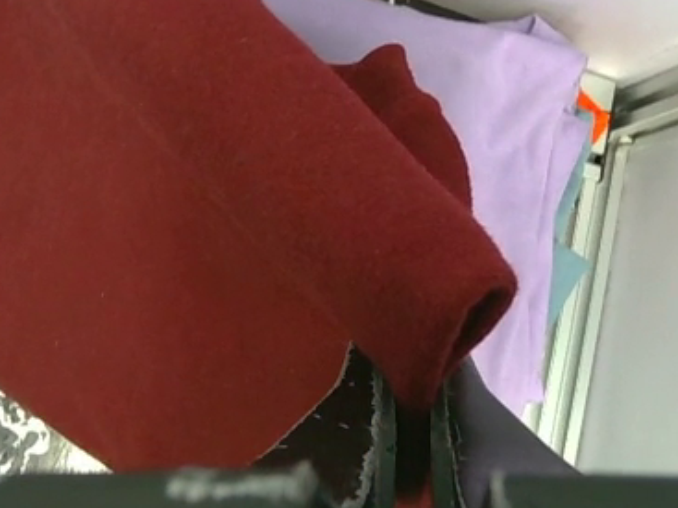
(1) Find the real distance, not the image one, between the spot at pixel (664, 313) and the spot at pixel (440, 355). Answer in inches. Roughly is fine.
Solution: 14 in
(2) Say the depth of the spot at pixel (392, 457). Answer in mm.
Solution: 84 mm
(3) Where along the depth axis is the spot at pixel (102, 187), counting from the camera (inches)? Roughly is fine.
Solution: 8 in
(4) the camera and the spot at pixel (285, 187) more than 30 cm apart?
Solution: no
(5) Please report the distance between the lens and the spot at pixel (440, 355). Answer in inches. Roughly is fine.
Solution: 4 in
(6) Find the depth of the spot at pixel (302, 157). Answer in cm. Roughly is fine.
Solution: 12 cm
